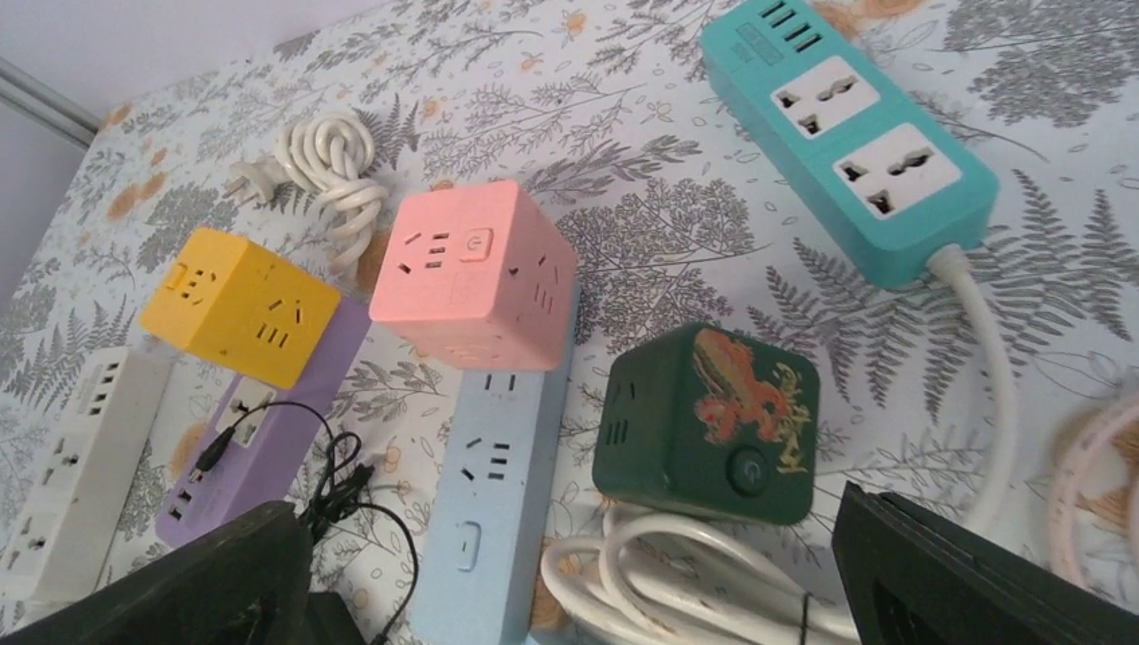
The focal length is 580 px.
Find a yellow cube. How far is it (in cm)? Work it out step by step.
Location: (239, 309)
Endpoints: (212, 360), (270, 253)
Size in pixels = √((270 − 212)² + (360 − 253)²) = 122 px
Actual size ≈ 5.7 cm
Distance from the camera = focal length × actual size / size in pixels = 580 × 5.7 / 122 = 27.1 cm
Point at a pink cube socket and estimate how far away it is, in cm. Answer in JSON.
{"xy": [472, 296], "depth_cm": 21.0}
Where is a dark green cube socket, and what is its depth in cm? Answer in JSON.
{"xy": [709, 417], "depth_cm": 17.4}
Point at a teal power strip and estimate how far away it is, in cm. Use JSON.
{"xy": [895, 188], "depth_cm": 21.9}
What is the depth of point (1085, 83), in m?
0.24
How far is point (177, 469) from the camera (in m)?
0.37
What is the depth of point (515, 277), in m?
0.22
